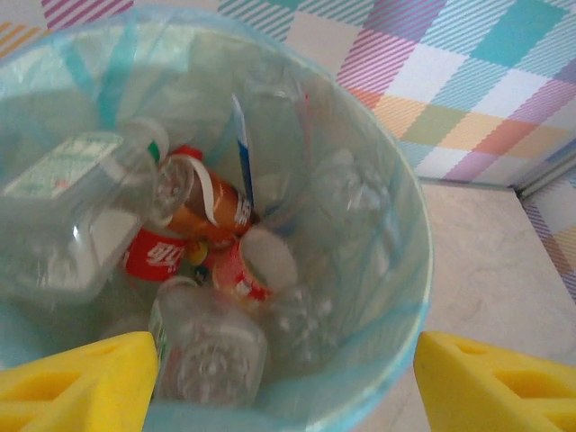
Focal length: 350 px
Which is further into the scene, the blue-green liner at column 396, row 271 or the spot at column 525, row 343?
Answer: spot at column 525, row 343
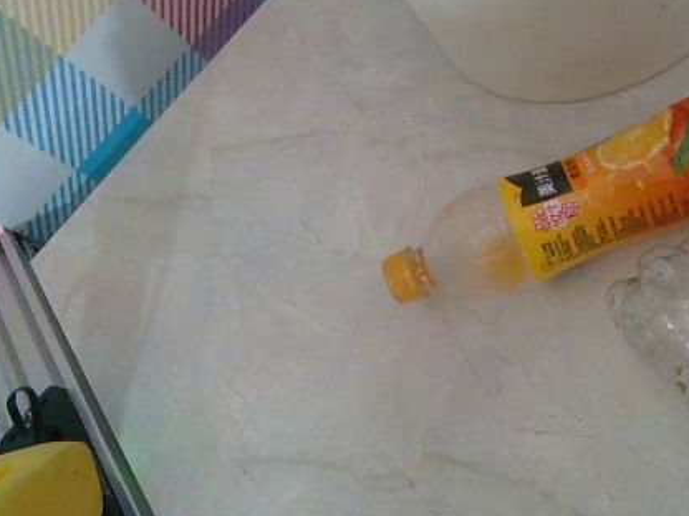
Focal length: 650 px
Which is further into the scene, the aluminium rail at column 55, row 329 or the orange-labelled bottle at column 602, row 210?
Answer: aluminium rail
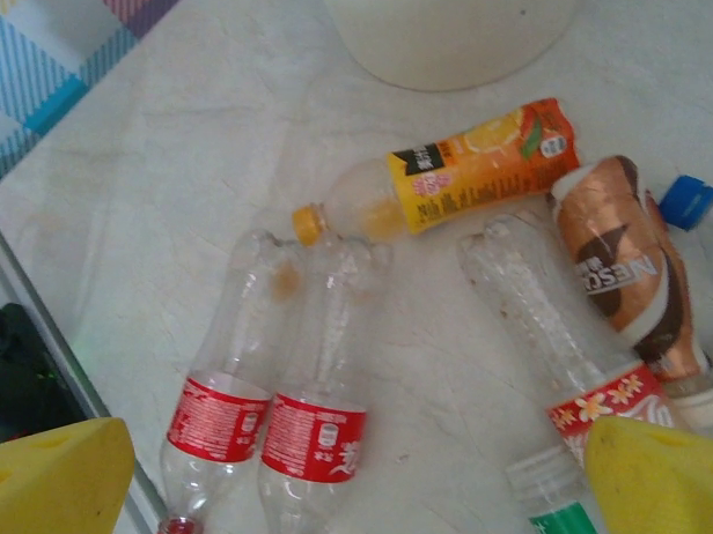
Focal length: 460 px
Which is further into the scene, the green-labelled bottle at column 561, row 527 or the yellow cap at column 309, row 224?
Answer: yellow cap
